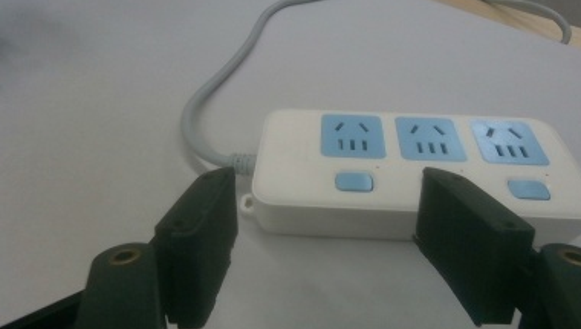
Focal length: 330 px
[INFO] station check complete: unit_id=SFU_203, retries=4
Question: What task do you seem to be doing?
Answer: I seem to be reaching toward a power strip with an open gripper, though the exact goal isn't clear.

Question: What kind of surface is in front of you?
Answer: It is a plain, pale grey surface, like a tabletop.

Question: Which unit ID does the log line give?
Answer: The log line gives the unit ID as SFU_203.

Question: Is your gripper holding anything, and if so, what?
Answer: Nothing that can be seen.

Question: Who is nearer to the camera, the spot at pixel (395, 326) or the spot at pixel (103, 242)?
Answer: the spot at pixel (395, 326)

